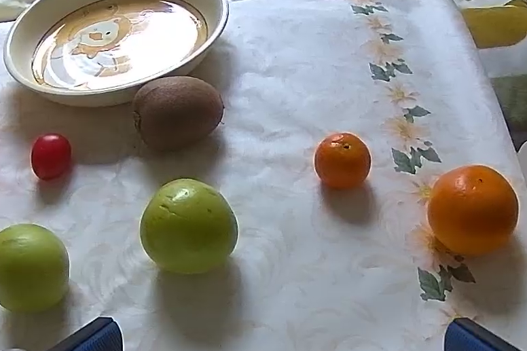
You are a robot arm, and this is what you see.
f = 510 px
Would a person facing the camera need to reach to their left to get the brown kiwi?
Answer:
no
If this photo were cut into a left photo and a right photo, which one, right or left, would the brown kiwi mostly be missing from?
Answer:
right
